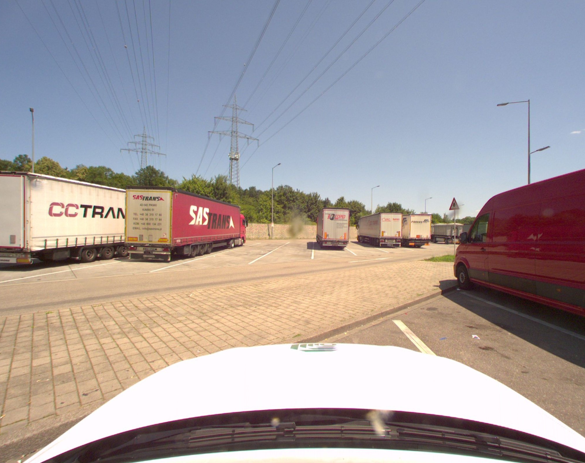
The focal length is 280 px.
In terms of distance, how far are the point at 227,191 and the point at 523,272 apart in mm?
44917

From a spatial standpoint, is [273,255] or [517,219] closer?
[517,219]

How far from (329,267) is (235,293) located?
22.6ft

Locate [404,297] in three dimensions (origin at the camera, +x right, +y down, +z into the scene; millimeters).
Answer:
(2643, 1534, 6470)

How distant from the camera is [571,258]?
406 centimetres

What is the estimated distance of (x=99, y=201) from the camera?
15.8 meters

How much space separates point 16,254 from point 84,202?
349 centimetres

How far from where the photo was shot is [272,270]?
12.6m

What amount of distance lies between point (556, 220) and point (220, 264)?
547 inches

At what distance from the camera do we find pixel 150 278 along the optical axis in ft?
34.6

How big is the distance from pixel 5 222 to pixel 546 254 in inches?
696

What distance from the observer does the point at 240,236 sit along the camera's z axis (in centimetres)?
2887

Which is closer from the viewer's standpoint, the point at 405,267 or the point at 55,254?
the point at 405,267

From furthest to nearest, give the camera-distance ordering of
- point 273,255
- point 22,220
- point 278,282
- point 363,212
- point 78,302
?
point 363,212 → point 273,255 → point 22,220 → point 278,282 → point 78,302

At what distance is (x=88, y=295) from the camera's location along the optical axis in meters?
7.50

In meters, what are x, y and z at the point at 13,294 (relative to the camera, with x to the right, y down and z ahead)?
(-7.40, 1.66, 7.98)

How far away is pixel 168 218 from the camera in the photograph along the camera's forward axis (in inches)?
603

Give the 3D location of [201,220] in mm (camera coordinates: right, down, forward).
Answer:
(-6036, -694, 19426)

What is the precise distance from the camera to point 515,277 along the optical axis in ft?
17.9

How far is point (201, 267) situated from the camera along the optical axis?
1433 centimetres

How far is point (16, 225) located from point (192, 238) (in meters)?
7.70

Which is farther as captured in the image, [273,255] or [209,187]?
[209,187]

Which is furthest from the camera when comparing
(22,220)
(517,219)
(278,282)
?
(22,220)
